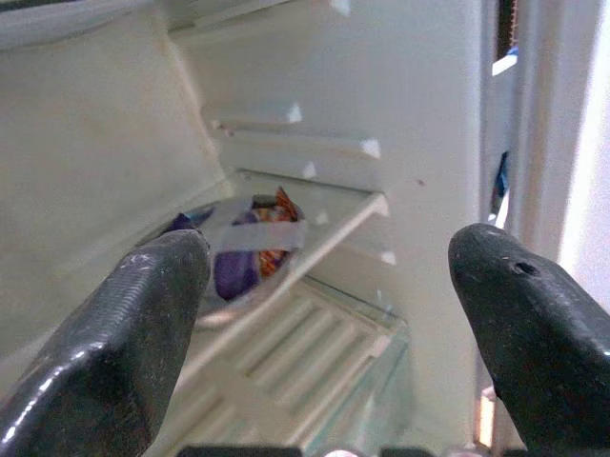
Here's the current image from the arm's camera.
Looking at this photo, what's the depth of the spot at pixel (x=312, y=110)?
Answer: approximately 36.1 centimetres
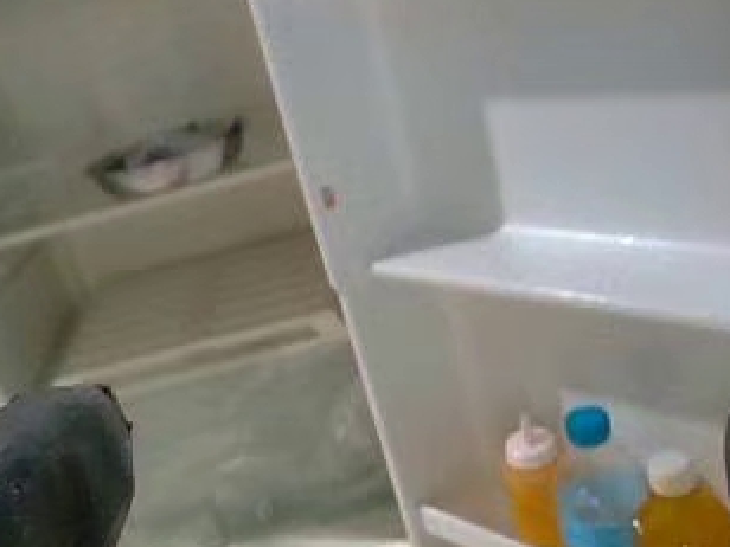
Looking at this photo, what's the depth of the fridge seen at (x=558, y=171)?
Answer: approximately 59.5 centimetres
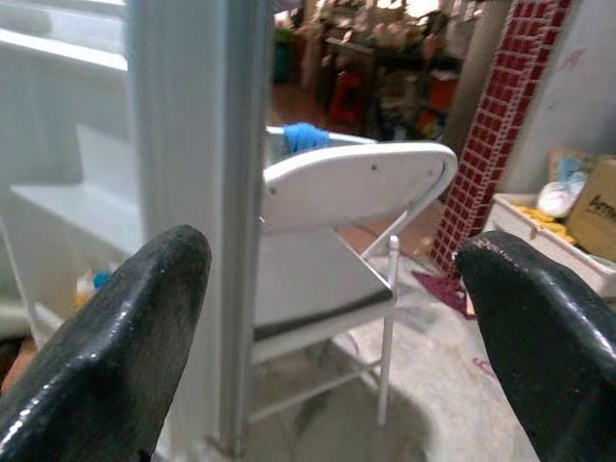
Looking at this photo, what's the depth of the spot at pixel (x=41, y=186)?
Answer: approximately 54.8 centimetres
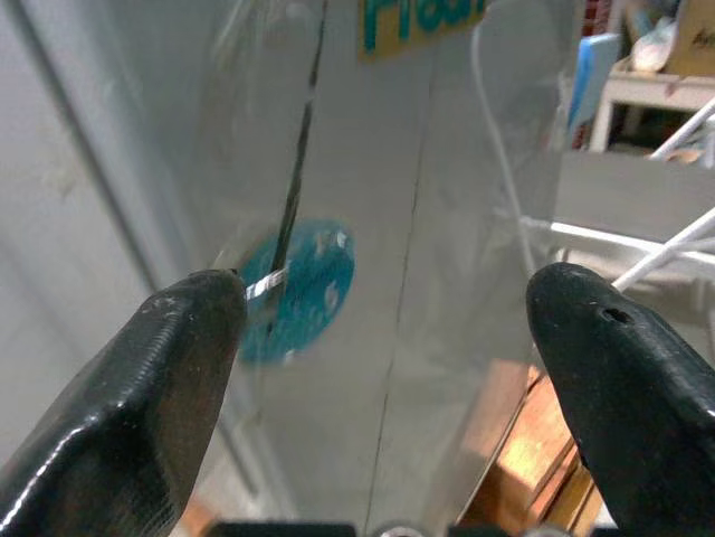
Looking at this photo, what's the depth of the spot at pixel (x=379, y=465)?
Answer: approximately 34.0 centimetres
